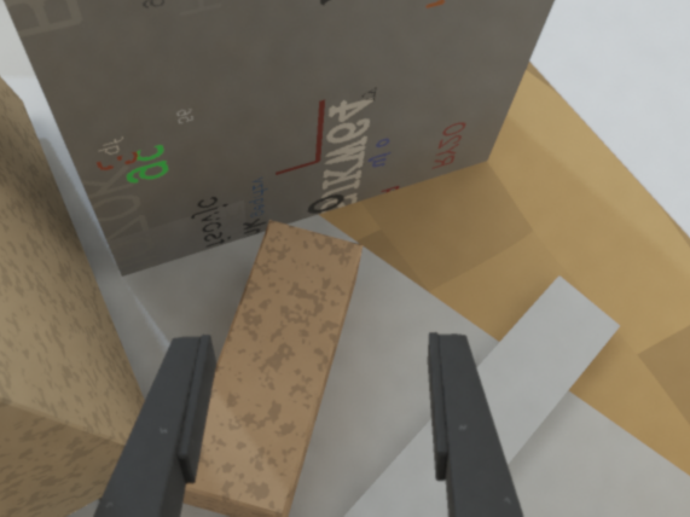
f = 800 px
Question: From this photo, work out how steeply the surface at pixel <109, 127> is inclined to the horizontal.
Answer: 90°.

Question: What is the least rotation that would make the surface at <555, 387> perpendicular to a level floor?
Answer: 90°.

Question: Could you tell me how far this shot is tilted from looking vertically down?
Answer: 25°.

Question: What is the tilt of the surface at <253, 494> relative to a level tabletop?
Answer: 0°.

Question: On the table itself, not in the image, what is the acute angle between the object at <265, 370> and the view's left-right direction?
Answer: 75°.

